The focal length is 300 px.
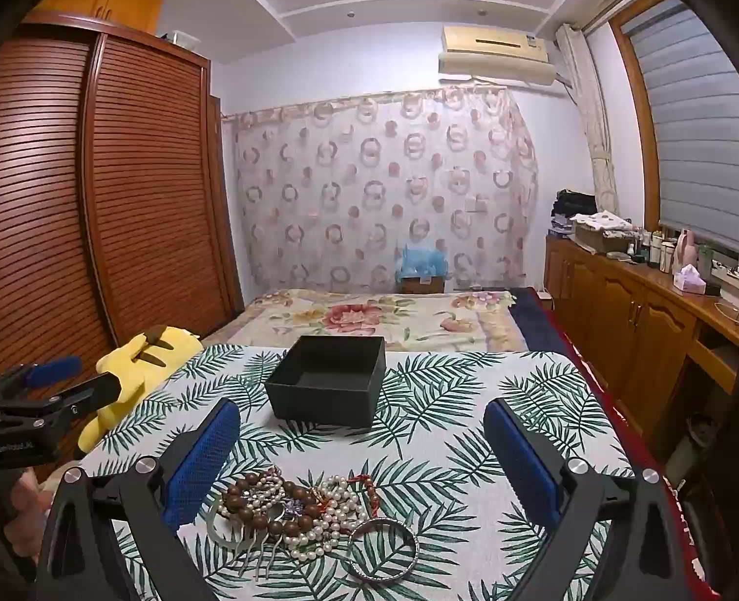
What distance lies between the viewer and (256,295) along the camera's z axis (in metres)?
2.510

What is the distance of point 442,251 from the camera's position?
86.11 inches

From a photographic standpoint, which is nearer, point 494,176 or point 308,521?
point 308,521

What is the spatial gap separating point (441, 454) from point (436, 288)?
180.1cm

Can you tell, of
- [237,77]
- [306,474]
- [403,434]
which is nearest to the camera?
[306,474]

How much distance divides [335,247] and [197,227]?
1202 millimetres

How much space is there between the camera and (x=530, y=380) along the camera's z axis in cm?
37.3

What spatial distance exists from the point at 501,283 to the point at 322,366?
2.018m

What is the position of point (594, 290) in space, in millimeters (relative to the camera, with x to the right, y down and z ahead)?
(1284, -79, 1364)

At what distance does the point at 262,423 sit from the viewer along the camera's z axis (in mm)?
343

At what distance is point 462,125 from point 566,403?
83.05 inches

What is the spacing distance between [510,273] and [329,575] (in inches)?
89.65

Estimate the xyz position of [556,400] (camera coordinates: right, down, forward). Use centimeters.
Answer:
(24.8, 12.7, 32.5)

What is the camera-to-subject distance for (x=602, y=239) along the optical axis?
4.136ft

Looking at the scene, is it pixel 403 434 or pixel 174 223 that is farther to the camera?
pixel 174 223

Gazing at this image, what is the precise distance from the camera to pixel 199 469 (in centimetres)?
7.2

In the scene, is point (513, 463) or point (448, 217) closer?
point (513, 463)

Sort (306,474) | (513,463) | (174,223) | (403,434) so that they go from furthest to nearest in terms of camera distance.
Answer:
(174,223)
(403,434)
(306,474)
(513,463)

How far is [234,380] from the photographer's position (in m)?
0.440

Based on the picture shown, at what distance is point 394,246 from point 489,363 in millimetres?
1874

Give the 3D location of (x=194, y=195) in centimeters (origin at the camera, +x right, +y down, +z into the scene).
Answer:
(-80.7, -50.2, 116.7)

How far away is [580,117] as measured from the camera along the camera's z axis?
63.04 inches

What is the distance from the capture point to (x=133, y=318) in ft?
2.710
